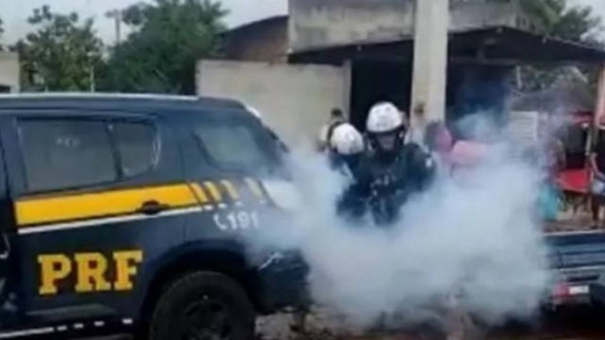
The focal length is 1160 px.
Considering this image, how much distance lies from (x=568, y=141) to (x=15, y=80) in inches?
393

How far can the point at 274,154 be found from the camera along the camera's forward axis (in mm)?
7113

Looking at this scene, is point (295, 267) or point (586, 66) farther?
point (586, 66)

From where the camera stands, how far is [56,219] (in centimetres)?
632

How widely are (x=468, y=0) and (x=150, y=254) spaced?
27307 millimetres

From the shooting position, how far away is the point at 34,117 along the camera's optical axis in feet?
21.1

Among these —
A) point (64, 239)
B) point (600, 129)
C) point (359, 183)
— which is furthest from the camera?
point (600, 129)

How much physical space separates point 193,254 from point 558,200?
4.60m

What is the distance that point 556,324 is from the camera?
8.93 metres

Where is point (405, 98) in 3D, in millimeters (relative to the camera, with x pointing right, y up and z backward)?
(2115, 1465, -23828)

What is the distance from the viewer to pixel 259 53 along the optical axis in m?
32.2

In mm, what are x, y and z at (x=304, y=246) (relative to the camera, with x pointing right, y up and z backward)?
(13, -475, -7234)

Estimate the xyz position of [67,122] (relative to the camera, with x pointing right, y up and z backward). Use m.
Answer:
(-1.32, 0.27, -6.53)

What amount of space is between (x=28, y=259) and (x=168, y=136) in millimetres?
1120

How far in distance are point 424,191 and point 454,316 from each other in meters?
0.92

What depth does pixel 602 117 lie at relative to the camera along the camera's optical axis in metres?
14.9

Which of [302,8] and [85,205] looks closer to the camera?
[85,205]

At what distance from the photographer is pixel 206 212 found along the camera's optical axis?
6.79m

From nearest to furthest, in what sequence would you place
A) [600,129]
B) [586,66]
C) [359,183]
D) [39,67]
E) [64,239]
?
[64,239], [359,183], [600,129], [586,66], [39,67]

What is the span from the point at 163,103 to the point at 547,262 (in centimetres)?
305

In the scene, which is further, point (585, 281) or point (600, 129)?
point (600, 129)

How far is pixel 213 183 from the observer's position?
22.4ft

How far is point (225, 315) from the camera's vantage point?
691 cm
